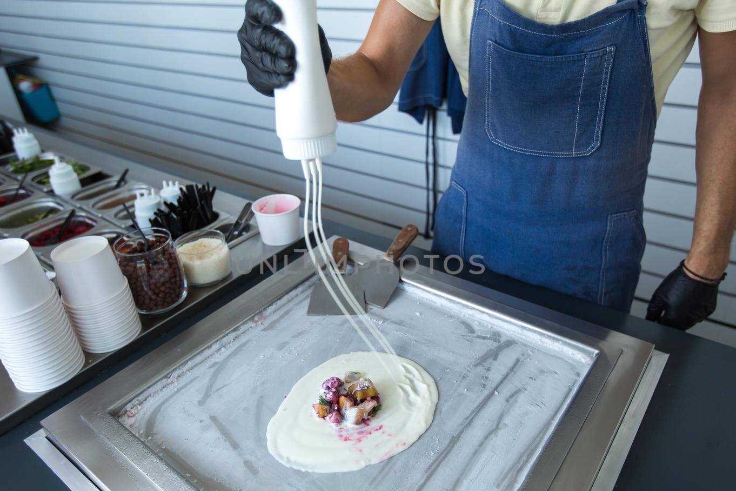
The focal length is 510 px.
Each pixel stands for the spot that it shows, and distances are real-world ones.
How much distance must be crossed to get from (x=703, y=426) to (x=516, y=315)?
1.24 ft

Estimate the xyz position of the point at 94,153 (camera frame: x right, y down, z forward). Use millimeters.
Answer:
(-1171, -391, 2181)

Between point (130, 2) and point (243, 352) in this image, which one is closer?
point (243, 352)

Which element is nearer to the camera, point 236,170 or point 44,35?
point 236,170

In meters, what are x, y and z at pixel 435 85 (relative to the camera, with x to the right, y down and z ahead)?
(0.30, -0.71, 2.30)

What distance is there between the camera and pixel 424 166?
2665mm

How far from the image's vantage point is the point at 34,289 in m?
0.91

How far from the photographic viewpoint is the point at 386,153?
9.09 ft

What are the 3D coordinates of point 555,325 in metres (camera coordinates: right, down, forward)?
(0.40, 0.17, 1.09)

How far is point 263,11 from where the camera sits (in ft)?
2.61

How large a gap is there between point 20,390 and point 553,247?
1263 mm

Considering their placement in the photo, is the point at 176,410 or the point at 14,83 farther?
the point at 14,83

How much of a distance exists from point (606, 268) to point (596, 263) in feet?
0.09

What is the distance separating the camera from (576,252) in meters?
1.34

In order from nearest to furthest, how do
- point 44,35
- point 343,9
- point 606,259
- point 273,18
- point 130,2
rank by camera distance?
point 273,18, point 606,259, point 343,9, point 130,2, point 44,35

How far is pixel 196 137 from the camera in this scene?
11.9ft

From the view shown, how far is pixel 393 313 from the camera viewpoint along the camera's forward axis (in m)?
1.19

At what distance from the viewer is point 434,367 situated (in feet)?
3.39

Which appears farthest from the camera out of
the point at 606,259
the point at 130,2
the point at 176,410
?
the point at 130,2

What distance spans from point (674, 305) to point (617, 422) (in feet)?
1.53

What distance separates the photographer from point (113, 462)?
0.85m

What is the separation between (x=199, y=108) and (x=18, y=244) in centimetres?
275

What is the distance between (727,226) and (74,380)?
1.48 metres
